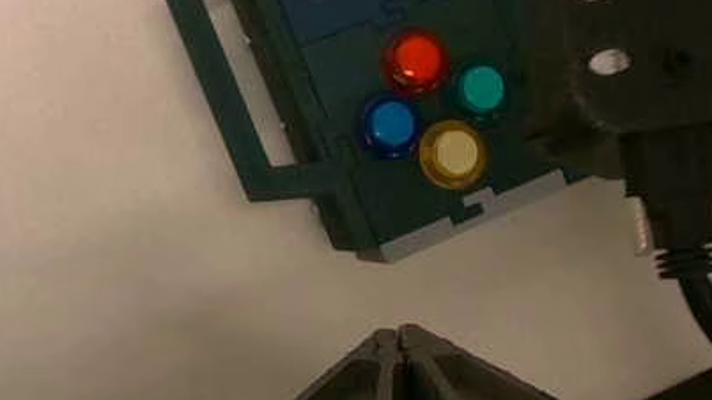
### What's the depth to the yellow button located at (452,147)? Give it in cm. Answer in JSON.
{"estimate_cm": 35.8}

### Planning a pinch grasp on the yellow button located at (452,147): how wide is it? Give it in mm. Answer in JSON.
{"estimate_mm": 33}

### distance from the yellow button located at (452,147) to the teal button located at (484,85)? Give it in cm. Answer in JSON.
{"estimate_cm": 3.3}

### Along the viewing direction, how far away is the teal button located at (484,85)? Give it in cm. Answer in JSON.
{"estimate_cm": 36.0}

